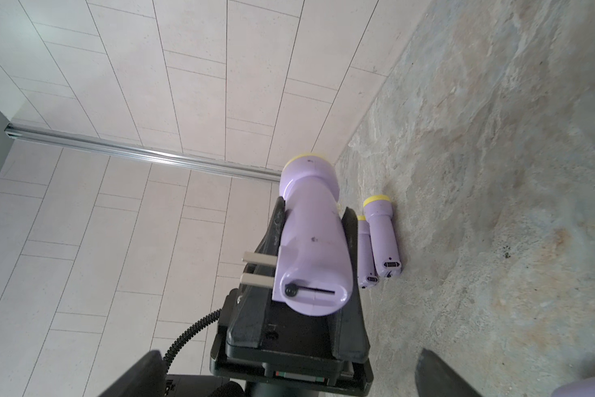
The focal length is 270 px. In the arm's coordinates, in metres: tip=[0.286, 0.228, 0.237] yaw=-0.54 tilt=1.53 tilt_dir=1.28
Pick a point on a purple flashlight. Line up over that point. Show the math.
Purple flashlight: at (367, 273)
Where the gripper would land: right of the picture
Offset right in the picture ≈ -0.270 m
Offset up in the picture ≈ 0.254 m
Picture right, in the arm's axes = (cos(yaw), sin(yaw)) = (cos(-0.54), sin(-0.54)) = (0.858, -0.514)
Picture up, in the arm's axes = (-sin(yaw), cos(yaw)) = (0.514, 0.858)
Move = offset right * picture right + offset up * picture up = -0.270 * (0.858, -0.514) + 0.254 * (0.514, 0.858) = (-0.101, 0.357) m
Target = tip + move = (0.286, 0.228) + (-0.101, 0.357) = (0.185, 0.585) m
Length of the move = sqrt((-0.101)^2 + 0.357^2) = 0.371 m
Already lined up (within 0.02 m)? 0.371 >= 0.02, so no
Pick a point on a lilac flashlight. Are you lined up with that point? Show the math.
Lilac flashlight: at (377, 207)
Where the gripper would land: right of the picture
Offset right in the picture ≈ -0.171 m
Offset up in the picture ≈ 0.306 m
Picture right, in the arm's axes = (cos(yaw), sin(yaw)) = (cos(-0.54), sin(-0.54)) = (0.858, -0.514)
Picture up, in the arm's axes = (-sin(yaw), cos(yaw)) = (0.514, 0.858)
Move = offset right * picture right + offset up * picture up = -0.171 * (0.858, -0.514) + 0.306 * (0.514, 0.858) = (0.011, 0.350) m
Target = tip + move = (0.286, 0.228) + (0.011, 0.350) = (0.297, 0.578) m
Length of the move = sqrt(0.011^2 + 0.350^2) = 0.350 m
Lined up (within 0.02 m)? 0.350 >= 0.02, so no
